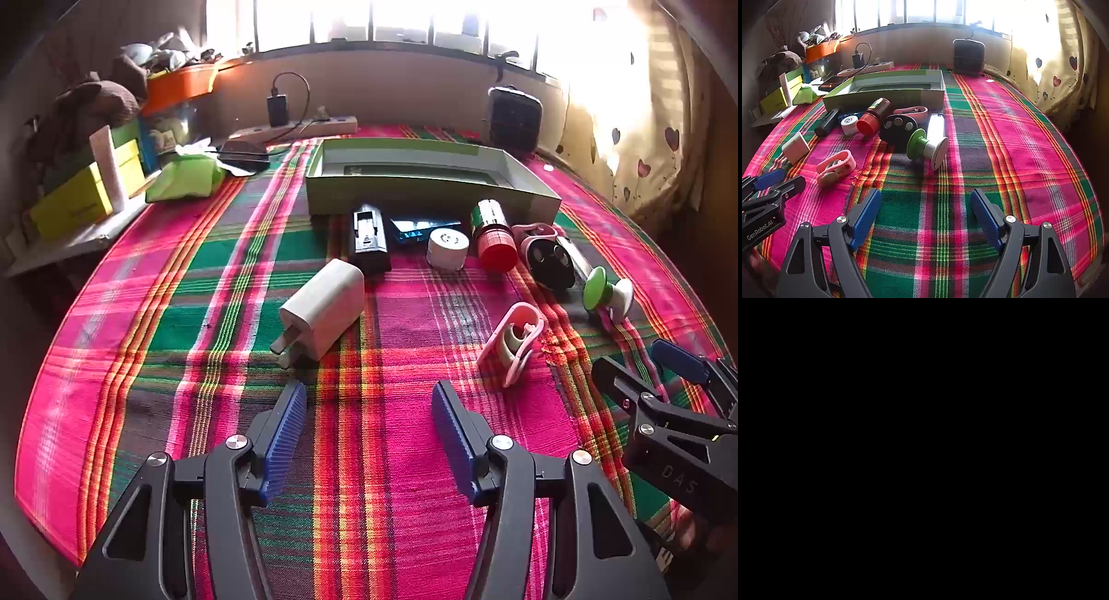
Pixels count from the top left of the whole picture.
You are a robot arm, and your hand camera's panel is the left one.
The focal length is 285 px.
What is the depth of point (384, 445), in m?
0.111
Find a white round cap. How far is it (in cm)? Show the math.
Location: (446, 249)
Endpoints: (427, 245), (467, 254)
Size in pixels = sqrt((467 - 427)^2 + (254 - 245)^2) = 41 px
Real size: about 2.7 cm
Distance = focal length * real size / size in pixels = 285 * 2.7 / 41 = 18.8 cm
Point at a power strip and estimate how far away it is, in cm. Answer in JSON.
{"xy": [303, 131], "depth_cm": 44.9}
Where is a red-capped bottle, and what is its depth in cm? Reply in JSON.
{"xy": [493, 236], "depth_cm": 17.2}
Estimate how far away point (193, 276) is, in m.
0.183
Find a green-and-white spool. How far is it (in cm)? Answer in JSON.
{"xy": [607, 289], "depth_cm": 14.2}
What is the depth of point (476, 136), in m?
0.518
